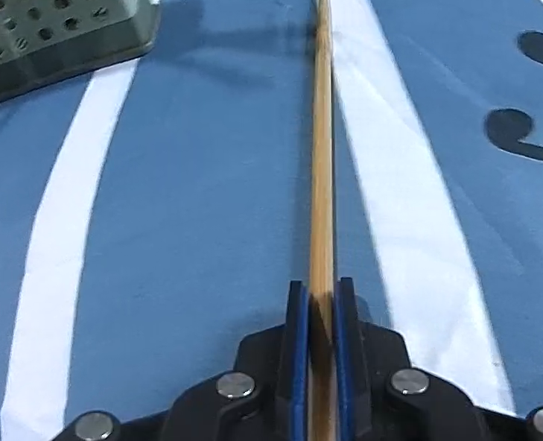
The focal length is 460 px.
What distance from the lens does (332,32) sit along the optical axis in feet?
0.70

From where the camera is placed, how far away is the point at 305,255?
0.14 m

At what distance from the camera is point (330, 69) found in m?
0.19

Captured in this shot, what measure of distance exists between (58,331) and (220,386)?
3.77 inches

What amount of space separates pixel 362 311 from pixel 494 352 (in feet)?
0.13

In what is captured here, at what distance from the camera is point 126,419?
123 millimetres

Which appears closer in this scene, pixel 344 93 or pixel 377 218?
pixel 377 218

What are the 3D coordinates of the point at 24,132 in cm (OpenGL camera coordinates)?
(-13.4, 4.4, -21.8)

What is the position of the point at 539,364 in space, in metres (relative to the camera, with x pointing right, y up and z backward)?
(0.073, -0.042, -0.107)

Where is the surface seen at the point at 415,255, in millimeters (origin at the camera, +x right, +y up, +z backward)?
(44, -11, -136)

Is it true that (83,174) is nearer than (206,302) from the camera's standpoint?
No

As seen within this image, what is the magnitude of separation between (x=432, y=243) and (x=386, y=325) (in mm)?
31

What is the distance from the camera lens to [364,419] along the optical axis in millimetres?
67

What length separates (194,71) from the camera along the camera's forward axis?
0.707ft

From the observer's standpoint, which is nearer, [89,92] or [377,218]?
[377,218]

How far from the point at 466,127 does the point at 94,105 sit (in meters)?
0.18

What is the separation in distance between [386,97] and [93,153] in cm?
13.0

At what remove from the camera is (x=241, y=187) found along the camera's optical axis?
166 millimetres

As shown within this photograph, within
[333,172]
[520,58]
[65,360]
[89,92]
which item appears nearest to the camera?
[65,360]

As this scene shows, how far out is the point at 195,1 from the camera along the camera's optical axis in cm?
26.2

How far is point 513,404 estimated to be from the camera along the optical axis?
0.10m

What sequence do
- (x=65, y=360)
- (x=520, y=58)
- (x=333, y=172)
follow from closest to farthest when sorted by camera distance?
(x=65, y=360) < (x=333, y=172) < (x=520, y=58)
